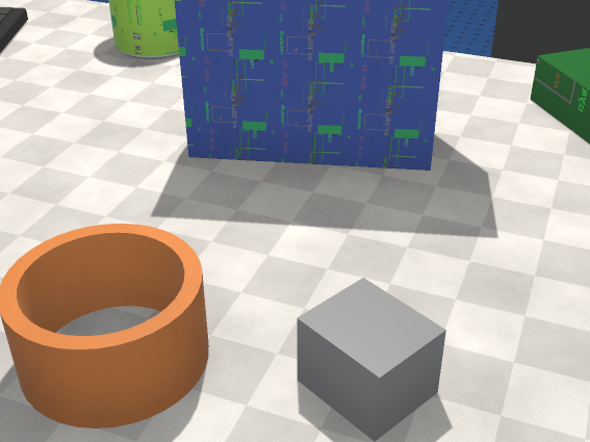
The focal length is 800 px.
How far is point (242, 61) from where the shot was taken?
0.513 metres

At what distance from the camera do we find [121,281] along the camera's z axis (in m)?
0.417

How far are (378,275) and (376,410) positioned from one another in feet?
0.394

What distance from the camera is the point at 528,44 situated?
1.808 metres

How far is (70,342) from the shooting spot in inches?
13.15

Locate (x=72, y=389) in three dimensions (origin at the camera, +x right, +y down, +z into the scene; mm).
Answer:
(-96, 73, 345)

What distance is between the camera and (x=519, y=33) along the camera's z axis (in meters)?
1.802

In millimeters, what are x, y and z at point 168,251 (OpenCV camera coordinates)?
(-62, 15, 393)

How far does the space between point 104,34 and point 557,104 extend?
415 millimetres

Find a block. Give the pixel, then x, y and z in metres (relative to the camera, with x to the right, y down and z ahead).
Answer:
[369,357], at (0.032, 0.058, 0.338)

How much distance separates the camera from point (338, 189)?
52.3 centimetres

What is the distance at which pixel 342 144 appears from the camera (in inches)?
21.18

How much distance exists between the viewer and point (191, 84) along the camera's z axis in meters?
0.526

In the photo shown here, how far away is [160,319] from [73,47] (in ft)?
1.488
